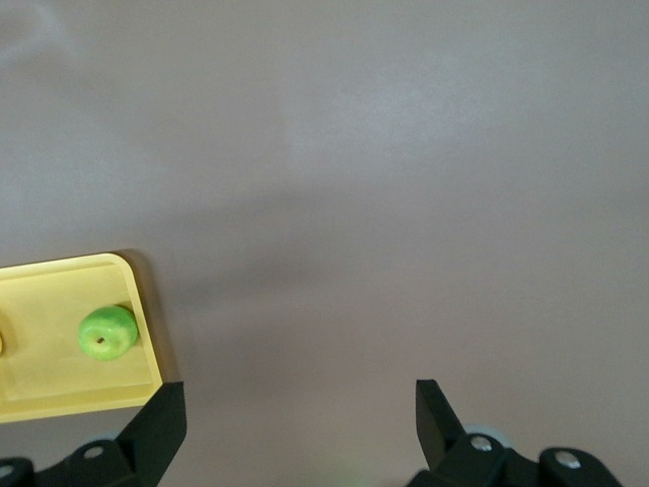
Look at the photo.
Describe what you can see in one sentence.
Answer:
A yellow tray holding a green apple sits at the left on a plain grey surface, with my two black gripper fingers showing along the bottom edge.
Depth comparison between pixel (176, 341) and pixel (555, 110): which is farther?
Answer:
Pixel (176, 341).
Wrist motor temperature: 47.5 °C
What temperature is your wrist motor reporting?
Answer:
47.5 °C
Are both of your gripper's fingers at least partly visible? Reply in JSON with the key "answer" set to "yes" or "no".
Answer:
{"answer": "yes"}
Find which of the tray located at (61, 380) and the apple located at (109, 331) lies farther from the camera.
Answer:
The tray.
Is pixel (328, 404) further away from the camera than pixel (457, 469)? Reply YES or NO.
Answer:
YES.
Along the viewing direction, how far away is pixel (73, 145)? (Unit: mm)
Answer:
587 mm.
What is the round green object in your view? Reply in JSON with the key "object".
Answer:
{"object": "apple"}
